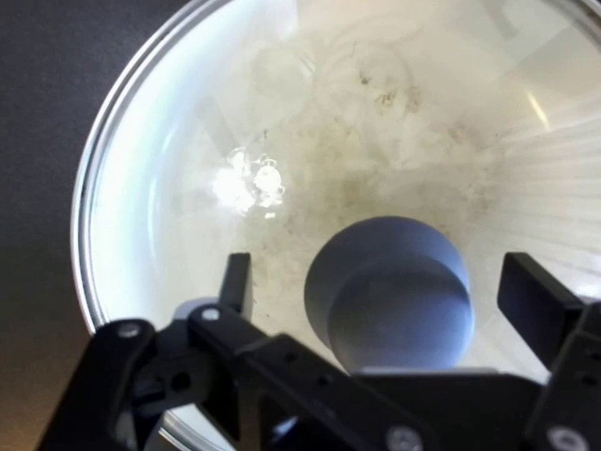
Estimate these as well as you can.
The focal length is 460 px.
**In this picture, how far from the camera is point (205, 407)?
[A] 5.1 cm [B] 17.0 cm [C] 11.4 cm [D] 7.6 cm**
[C] 11.4 cm

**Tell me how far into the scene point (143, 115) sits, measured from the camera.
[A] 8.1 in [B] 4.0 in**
[A] 8.1 in

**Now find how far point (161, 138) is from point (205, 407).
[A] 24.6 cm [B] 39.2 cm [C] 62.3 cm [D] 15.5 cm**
[D] 15.5 cm

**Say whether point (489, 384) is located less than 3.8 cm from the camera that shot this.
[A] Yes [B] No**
[B] No

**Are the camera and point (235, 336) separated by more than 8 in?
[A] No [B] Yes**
[A] No

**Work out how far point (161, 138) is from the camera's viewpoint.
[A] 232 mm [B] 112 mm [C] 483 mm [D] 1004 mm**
[A] 232 mm

